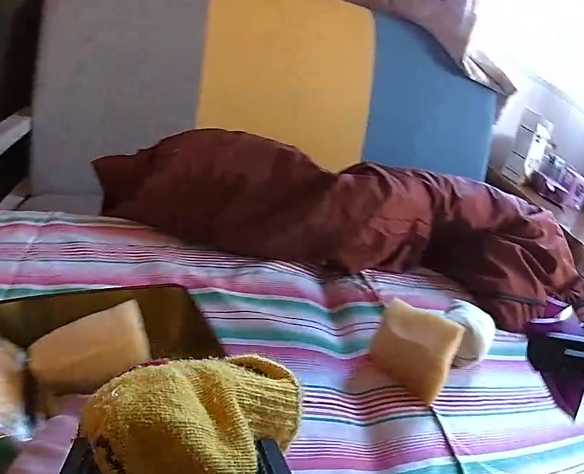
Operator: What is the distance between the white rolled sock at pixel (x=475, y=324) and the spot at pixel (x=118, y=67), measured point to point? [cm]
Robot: 84.2 centimeters
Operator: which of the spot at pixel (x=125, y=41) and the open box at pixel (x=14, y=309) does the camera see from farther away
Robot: The spot at pixel (x=125, y=41)
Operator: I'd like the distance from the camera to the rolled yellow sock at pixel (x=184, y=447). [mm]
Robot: 87 millimeters
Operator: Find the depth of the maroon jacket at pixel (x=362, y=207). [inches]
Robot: 16.1 inches
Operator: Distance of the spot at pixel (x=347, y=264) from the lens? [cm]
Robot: 44.5 centimeters
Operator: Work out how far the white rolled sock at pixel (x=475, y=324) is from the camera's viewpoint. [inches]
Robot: 14.7 inches
